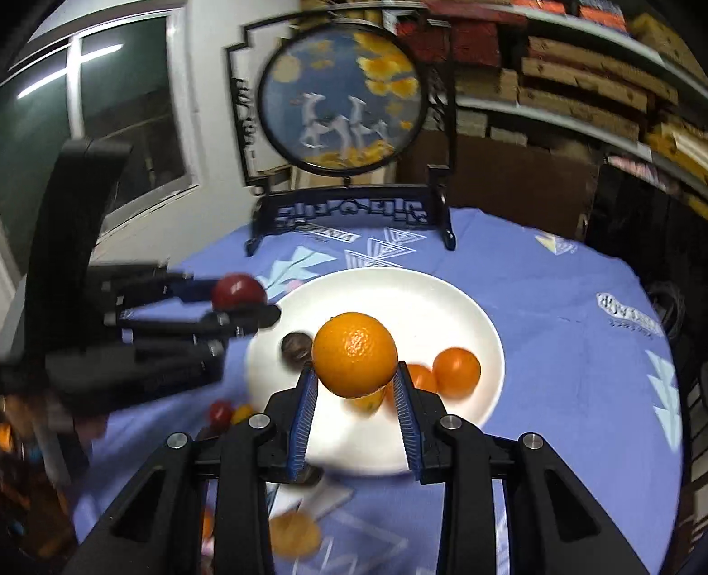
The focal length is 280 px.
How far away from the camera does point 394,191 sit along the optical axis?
1.632ft

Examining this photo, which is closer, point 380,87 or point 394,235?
point 380,87

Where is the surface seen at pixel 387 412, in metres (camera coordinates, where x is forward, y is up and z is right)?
(0.231, -0.111, 0.030)

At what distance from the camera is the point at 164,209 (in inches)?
41.61

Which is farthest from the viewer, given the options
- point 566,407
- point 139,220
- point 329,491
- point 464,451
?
point 139,220

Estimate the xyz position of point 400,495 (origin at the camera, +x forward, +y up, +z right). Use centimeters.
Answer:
(17.2, -16.2, 3.7)

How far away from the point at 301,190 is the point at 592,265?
595 millimetres

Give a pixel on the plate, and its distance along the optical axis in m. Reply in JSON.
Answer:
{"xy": [400, 299], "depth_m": 0.346}

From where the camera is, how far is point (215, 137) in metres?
1.11

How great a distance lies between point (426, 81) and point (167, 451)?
1.744ft

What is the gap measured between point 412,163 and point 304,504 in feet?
4.19

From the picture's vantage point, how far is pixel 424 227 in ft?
1.77

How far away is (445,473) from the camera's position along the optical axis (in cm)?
5.9

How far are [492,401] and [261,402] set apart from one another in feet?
0.65

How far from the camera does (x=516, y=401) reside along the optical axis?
225 millimetres

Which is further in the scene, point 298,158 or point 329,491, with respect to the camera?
point 298,158

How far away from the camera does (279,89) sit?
0.39 metres

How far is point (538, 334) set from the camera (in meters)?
0.29
